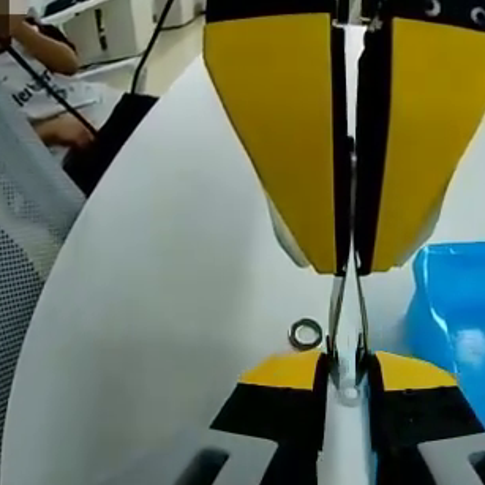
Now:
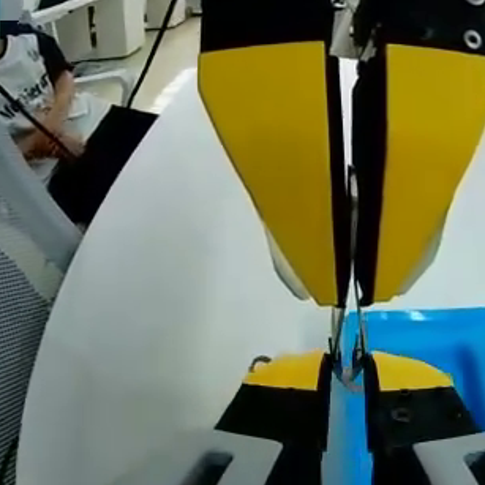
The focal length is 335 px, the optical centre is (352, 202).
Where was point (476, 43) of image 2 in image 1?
moved
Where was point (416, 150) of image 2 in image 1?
moved
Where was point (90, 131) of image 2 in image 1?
[103, 120]
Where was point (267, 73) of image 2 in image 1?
moved
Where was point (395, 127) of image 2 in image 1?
moved
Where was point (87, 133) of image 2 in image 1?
[100, 121]
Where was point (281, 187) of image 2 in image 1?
moved
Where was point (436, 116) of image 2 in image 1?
moved
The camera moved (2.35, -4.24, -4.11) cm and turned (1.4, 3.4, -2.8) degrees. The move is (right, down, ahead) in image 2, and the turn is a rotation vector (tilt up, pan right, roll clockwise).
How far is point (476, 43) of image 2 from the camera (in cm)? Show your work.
Match in image 1: it moved, so can't triangulate
Depth ≈ 5.3 cm
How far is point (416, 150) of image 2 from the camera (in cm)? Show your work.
Match in image 1: it moved, so can't triangulate
Depth ≈ 5.6 cm
